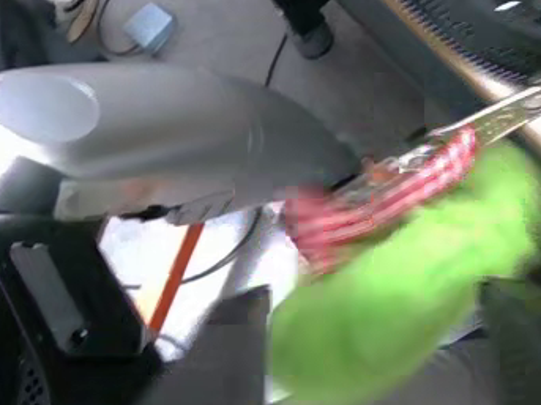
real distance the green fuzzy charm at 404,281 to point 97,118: 26.4 cm
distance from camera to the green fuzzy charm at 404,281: 10.8 cm
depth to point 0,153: 31.0 cm
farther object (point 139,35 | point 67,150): point 139,35
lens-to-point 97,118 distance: 33.9 cm
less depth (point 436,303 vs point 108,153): point 436,303
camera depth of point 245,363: 7.5 cm
